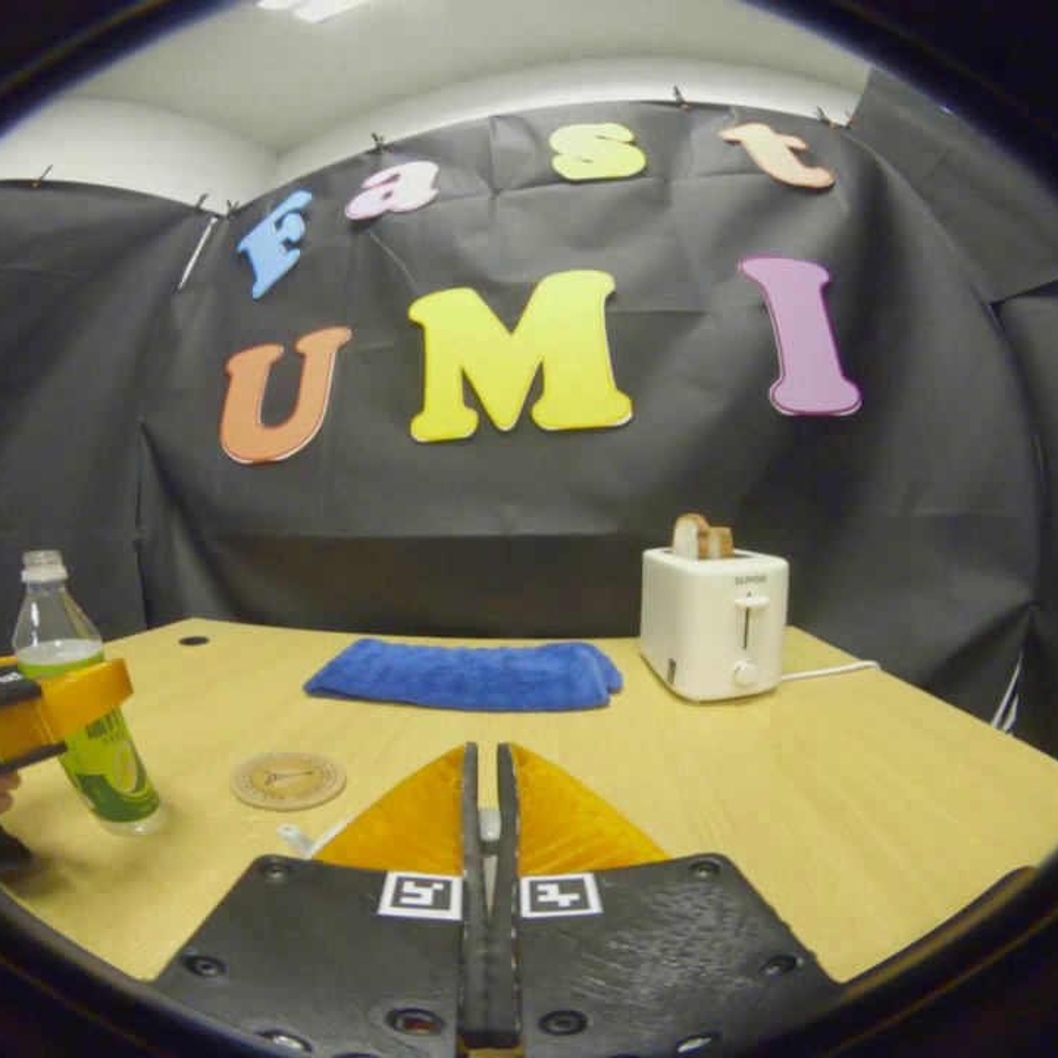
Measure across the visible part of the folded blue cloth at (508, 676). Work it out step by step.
Real size ≈ 38.2 cm
Edge pixels: (316, 674), (622, 678)
Size in the image = √((622 - 316)² + (678 - 674)²) = 306 px
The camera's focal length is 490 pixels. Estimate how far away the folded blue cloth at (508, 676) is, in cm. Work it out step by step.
Depth = focal length · real size / size in the image = 490 · 38.2 / 306 = 61.2 cm
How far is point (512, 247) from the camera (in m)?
0.691
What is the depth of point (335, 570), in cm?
85.3
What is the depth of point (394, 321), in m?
0.778
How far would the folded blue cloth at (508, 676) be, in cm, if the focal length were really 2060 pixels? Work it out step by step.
Depth = focal length · real size / size in the image = 2060 · 38.2 / 306 = 257.2 cm
